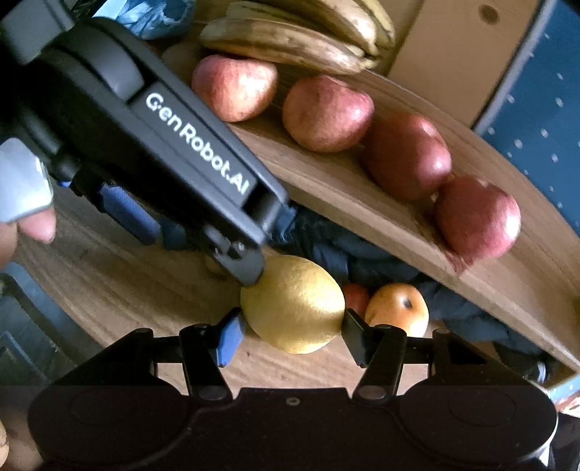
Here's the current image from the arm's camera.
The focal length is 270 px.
**If you stretched a string from the surface at <82, 200> straight to the surface at <315, 46>, how long would it be? Reply in plain English.**
Somewhere around 0.221m.

**Let me know the depth of the surface at <488, 108>. Reply in plain English.**
0.172m.

**Need the farther of the surface at <409, 142> and the surface at <315, 46> from the camera. Reply in plain English.**
I'd go with the surface at <409, 142>.

**how far the surface at <380, 319> from the surface at <488, 108>
Reply in plain English.**
The distance is about 0.210m.

**For this image, is the camera closer to the surface at <189, 84> or not, when compared with the surface at <380, 319>? Write 1 for yes and 0 for no.**
0

**What's the range from the camera to the surface at <82, 200>? Reply in plain English.**
About 0.183m.

